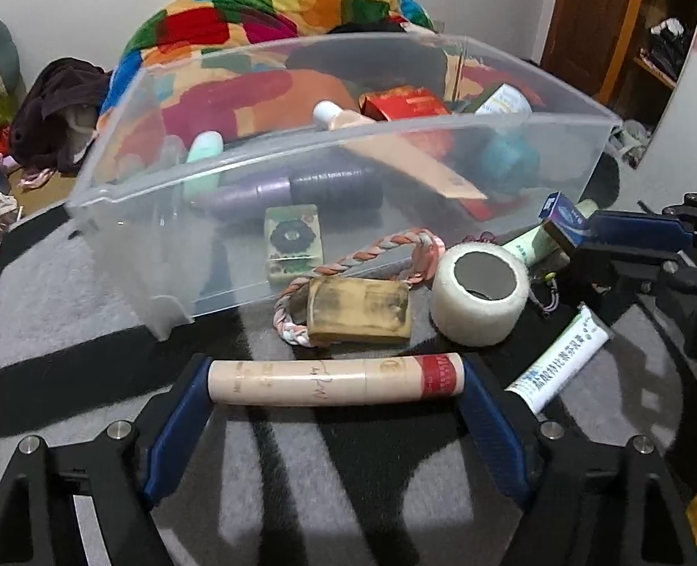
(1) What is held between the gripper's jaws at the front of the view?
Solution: A cream tube with a red band
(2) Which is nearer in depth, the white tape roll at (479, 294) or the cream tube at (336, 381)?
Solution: The cream tube.
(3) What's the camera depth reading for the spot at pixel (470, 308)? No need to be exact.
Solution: 12 centimeters.
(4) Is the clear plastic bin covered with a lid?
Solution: No, it's open
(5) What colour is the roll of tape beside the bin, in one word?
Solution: White
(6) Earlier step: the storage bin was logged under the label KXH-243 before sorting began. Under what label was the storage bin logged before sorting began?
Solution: The storage bin was logged under the label KXH-243.
